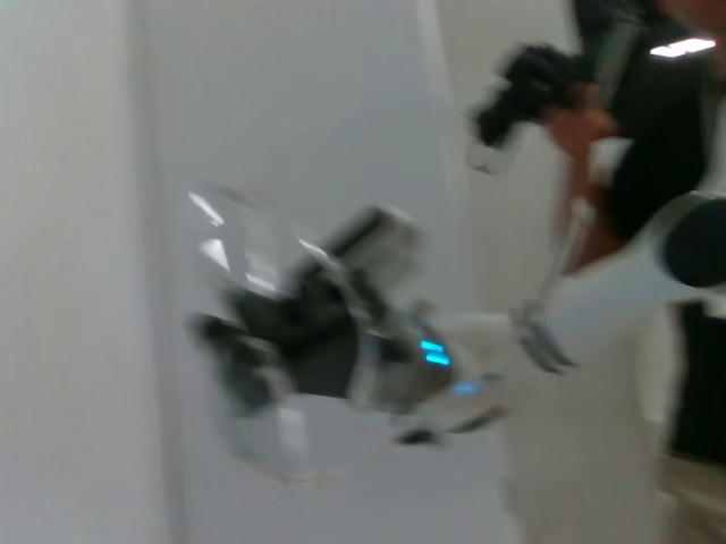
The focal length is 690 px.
**Is pixel 568,461 nearer to the camera than pixel 406,62, or the other way round?**
Going with pixel 406,62.

**Is pixel 550,433 nearer to the camera than pixel 357,34, or the other way round?**
Going with pixel 357,34.

**Is pixel 541,207 nearer to the camera than pixel 505,526, or the other way round?**
Going with pixel 505,526.

**Guess how far pixel 64,465 is from the lens. (Unit: m)**
That's 0.653 meters.

